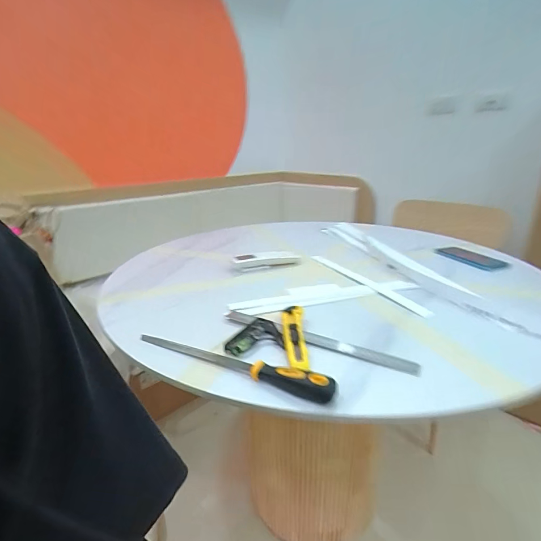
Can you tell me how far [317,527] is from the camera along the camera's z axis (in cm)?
88.4

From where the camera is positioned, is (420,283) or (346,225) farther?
(346,225)

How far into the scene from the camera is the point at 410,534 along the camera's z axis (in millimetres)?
1189

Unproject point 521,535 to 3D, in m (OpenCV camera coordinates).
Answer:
(0.785, 0.828, 1.073)

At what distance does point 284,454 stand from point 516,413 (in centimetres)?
99.7

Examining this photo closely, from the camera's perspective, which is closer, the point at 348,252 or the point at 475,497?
the point at 348,252

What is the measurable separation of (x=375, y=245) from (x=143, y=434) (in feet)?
2.784

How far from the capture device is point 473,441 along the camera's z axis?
1254 millimetres

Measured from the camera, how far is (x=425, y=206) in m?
1.351

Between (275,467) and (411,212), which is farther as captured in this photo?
(411,212)

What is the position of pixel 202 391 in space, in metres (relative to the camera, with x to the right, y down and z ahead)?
(-0.083, 0.147, 0.419)

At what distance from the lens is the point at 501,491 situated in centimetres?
114.4

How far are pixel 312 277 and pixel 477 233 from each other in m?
0.868

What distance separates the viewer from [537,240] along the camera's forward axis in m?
1.437

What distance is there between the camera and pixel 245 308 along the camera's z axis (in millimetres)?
626

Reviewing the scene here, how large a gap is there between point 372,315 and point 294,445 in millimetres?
438

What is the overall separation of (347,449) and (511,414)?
889 millimetres

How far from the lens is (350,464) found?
79.0 cm

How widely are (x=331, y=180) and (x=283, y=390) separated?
66.75 inches

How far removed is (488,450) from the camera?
1218 mm

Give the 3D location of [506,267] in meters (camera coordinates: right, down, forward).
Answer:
(0.549, -0.006, 0.796)

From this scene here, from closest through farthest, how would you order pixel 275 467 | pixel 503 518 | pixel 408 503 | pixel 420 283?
pixel 420 283 < pixel 275 467 < pixel 503 518 < pixel 408 503

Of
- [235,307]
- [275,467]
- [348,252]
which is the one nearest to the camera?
[235,307]
